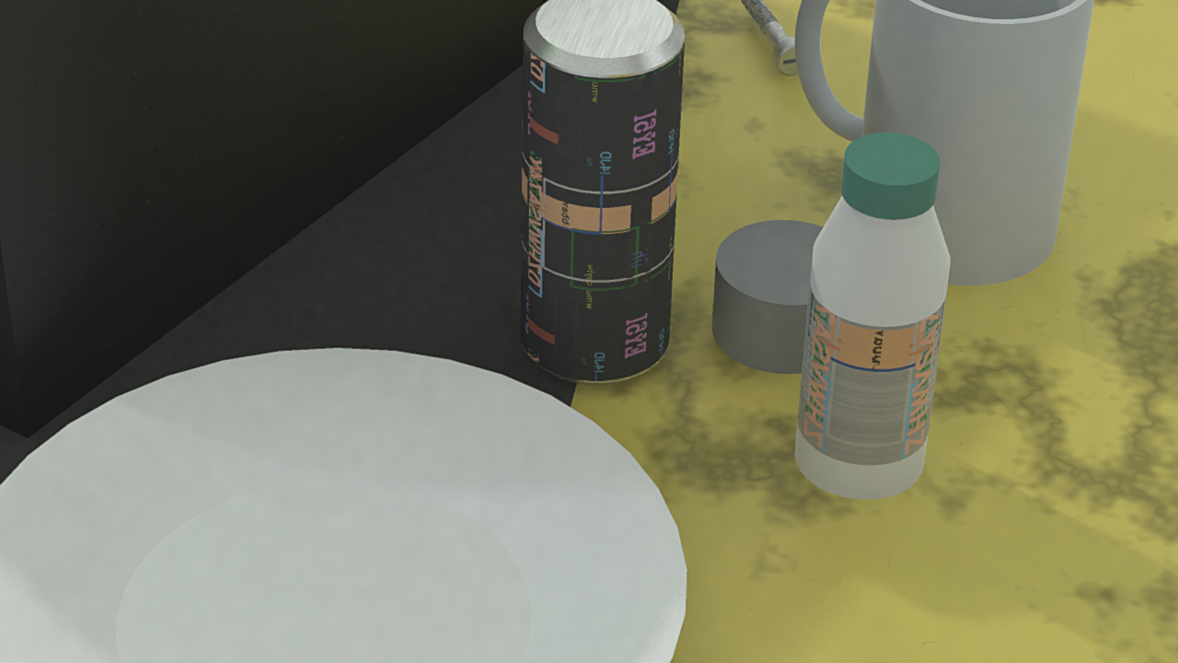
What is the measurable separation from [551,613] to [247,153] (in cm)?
22.5

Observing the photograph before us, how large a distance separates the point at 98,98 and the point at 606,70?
167 mm

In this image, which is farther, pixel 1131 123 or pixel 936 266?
pixel 1131 123

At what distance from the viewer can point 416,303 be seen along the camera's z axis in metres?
0.96

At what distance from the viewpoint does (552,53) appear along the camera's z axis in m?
0.85

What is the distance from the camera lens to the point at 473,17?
104.8 centimetres

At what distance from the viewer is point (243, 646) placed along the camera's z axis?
2.671 ft

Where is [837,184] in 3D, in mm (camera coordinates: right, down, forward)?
(97, -57, 1033)

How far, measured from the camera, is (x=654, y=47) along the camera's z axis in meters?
0.85

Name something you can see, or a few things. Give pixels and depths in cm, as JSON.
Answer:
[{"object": "cylinder", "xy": [764, 294], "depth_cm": 92.3}, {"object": "bottle", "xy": [874, 323], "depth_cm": 84.0}]

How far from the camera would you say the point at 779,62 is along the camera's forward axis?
1089mm

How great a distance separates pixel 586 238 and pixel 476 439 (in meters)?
0.08

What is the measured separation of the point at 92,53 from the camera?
0.85m

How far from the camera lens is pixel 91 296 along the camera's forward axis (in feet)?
2.95

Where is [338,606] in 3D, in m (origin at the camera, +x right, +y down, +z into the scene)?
(-0.079, 0.086, 0.830)

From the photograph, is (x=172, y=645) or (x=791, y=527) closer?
(x=172, y=645)

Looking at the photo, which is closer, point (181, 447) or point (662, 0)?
point (181, 447)

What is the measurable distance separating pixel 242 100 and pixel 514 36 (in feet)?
0.59
